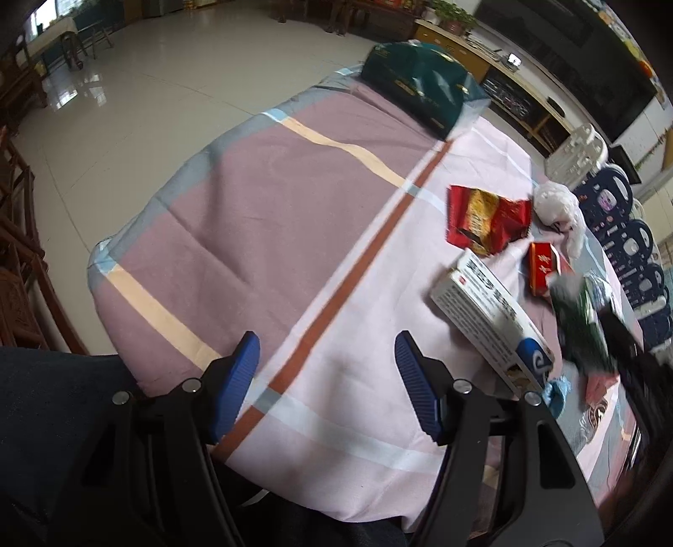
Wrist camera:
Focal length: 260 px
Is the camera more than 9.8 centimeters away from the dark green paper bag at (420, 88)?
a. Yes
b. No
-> a
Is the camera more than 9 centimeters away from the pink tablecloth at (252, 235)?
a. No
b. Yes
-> b
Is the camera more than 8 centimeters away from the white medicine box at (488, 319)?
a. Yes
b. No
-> a
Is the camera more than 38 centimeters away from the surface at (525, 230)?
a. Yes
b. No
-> b
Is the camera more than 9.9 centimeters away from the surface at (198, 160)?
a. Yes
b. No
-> a
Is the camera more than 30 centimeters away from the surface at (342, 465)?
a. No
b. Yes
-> a
